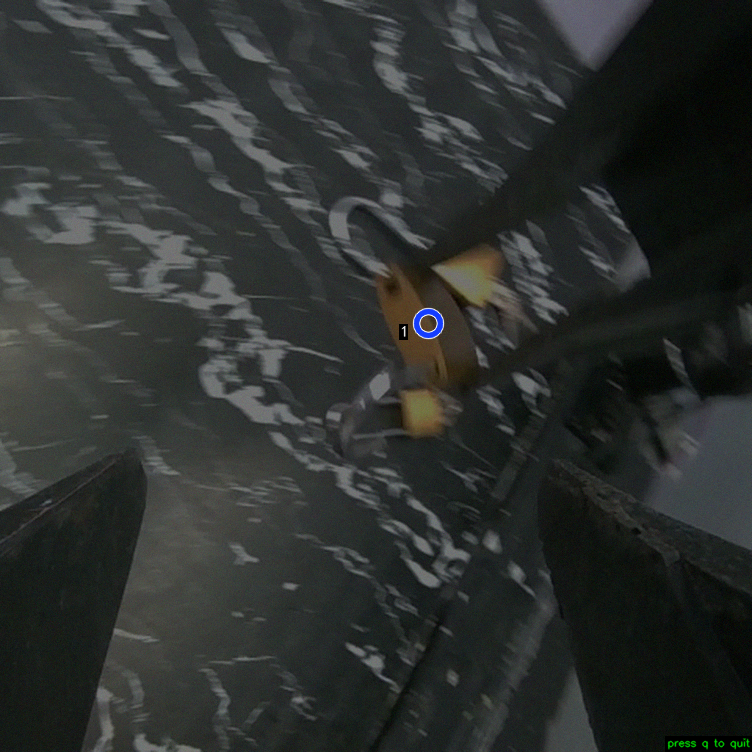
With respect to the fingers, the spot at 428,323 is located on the right.
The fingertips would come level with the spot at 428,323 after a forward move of 5.3 centimetres.
